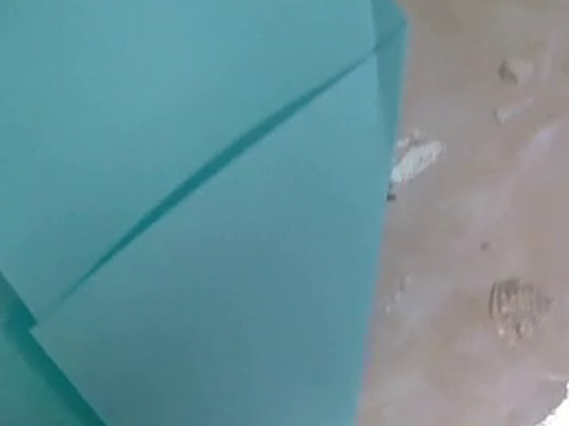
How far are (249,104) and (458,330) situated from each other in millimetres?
70

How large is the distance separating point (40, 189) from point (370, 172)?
0.212 ft

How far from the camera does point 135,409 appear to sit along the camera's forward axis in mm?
165

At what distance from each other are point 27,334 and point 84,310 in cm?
1.4

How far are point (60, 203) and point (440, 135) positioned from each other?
89 mm

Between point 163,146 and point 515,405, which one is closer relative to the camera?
point 163,146

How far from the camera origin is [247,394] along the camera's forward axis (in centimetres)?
17.1

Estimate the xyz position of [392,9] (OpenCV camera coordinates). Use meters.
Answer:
(0.025, -0.047, 0.199)

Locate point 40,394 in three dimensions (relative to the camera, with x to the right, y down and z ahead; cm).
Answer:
(-4.7, 3.5, 16.8)

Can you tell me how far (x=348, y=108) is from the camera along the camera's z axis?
176mm

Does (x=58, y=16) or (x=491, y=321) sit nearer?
(x=58, y=16)

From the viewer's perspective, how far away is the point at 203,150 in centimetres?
16.8

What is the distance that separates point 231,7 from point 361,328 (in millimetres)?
69

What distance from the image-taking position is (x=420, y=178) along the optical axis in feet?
0.652

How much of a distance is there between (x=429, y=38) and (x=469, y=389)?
0.083m

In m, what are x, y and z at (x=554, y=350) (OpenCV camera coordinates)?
(0.063, 0.032, 0.197)

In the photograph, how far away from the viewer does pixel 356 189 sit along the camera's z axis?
0.177 meters

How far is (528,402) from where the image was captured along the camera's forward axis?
0.194m

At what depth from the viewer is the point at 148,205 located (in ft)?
0.542

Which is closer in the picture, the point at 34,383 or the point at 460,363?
the point at 34,383

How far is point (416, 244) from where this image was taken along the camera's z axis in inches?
7.70
